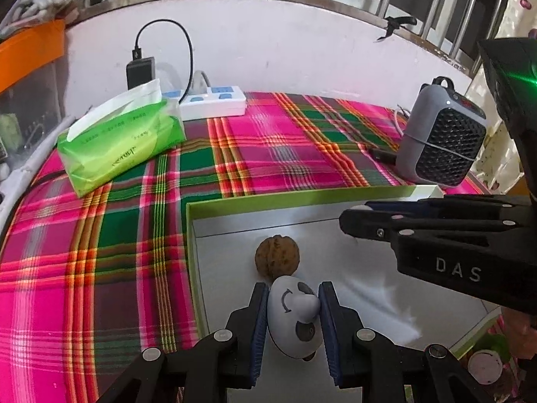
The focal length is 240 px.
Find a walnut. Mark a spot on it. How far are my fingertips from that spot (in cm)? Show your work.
Where the fingertips would meet: at (292, 290), depth ≈ 13.1 cm
Walnut: at (278, 256), depth ≈ 14.2 cm
Ahead = object depth - fingertip depth = 14.2 - 13.1 = 1.1 cm
Right of the fingertips ≈ -0.9 cm
Down from the fingertips ≈ -1.8 cm
Total distance = √(ahead² + right² + down²) = √(1.1² + (-0.9)² + (-1.8)²) = 2.3 cm
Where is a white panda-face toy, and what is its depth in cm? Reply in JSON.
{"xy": [294, 321], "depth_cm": 10.4}
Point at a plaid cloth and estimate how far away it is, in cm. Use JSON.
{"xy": [100, 255], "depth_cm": 13.7}
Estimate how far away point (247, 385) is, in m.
0.062
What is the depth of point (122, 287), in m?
0.128
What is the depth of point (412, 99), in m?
0.521
